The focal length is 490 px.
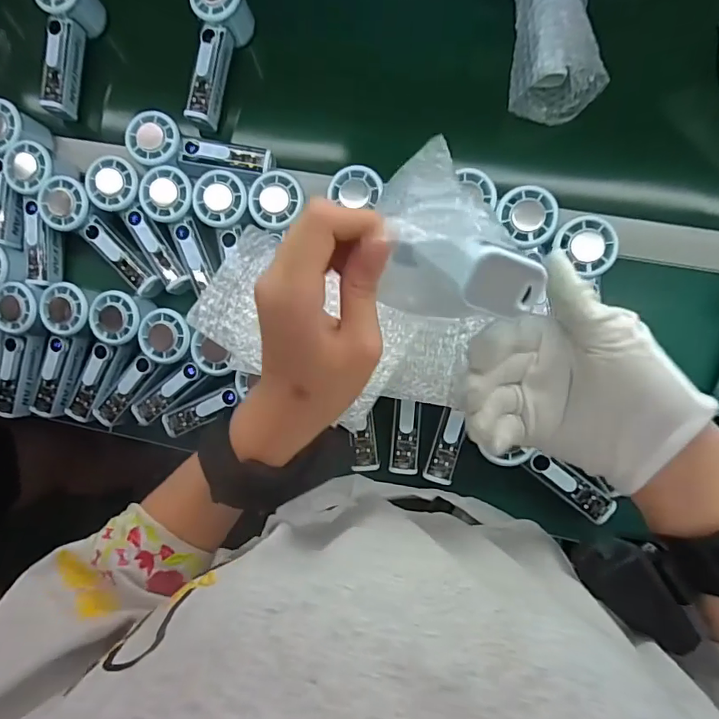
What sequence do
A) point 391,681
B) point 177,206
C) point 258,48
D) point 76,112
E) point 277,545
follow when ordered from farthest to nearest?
point 258,48 → point 76,112 → point 177,206 → point 277,545 → point 391,681

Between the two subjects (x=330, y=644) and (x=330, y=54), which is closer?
(x=330, y=644)

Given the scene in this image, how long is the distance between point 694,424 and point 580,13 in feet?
1.481

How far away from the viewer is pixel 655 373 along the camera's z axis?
0.768 feet

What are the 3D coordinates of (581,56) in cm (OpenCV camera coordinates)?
(21.4, -29.5, 51.1)

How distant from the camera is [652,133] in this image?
631 mm

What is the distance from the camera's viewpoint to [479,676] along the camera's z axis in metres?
0.150

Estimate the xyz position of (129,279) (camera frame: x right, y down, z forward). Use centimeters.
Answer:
(-26.1, -8.7, 54.1)

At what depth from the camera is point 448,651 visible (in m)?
0.159

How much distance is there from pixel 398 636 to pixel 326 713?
3.5 cm

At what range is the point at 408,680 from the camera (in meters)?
0.152

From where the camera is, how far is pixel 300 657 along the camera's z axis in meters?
0.153

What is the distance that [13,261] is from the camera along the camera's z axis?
53.5 cm

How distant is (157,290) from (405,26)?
54.6 cm

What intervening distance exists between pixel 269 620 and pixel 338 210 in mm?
164

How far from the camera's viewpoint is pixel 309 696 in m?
0.145

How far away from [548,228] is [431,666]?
1.395ft

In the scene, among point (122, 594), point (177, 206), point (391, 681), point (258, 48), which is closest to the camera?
point (391, 681)

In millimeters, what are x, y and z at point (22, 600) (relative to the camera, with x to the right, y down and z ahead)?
(-191, 136, 257)

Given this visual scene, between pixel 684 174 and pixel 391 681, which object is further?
pixel 684 174

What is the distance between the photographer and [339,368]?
23.4 cm

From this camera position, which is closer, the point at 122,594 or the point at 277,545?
the point at 277,545

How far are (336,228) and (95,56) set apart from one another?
61.5 cm
